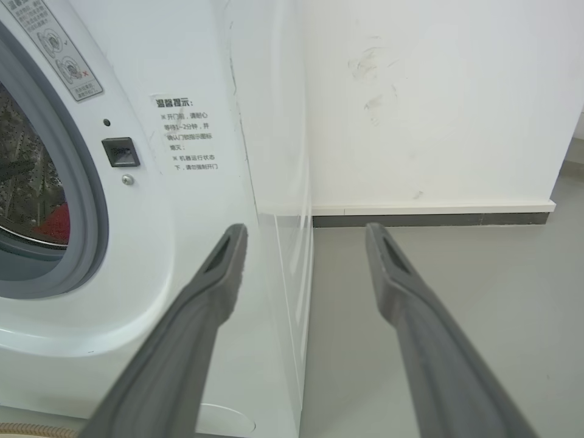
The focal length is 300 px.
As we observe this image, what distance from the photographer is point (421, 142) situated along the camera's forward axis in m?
0.766

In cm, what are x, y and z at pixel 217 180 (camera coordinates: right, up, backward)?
(-5.1, 2.7, -20.6)

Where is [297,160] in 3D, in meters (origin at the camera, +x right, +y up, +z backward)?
(0.009, 0.096, -0.493)

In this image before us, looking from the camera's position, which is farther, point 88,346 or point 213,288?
point 88,346

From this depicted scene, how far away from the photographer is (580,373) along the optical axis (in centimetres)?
49.9

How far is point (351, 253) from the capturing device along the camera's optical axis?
0.839m

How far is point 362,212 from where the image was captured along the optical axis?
89.8 centimetres

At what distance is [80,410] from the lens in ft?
1.553

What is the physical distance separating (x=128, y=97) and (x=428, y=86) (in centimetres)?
70.5

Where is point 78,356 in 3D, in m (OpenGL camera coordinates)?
(-0.262, -0.169, -0.366)

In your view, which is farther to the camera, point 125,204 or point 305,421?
point 305,421

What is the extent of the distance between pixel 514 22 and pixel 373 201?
0.516 meters

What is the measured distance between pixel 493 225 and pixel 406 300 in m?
0.969

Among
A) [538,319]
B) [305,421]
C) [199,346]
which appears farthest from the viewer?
[538,319]

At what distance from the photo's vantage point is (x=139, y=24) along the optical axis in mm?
159

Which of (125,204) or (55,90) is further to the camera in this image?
(125,204)

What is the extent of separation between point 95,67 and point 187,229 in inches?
4.82

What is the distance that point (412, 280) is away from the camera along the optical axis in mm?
83

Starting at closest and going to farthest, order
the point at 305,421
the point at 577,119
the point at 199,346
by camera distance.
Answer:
the point at 199,346 → the point at 305,421 → the point at 577,119

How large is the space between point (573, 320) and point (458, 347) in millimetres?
778

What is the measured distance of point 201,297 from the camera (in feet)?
0.260

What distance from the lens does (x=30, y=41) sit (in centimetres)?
18.8

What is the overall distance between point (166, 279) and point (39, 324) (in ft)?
0.802
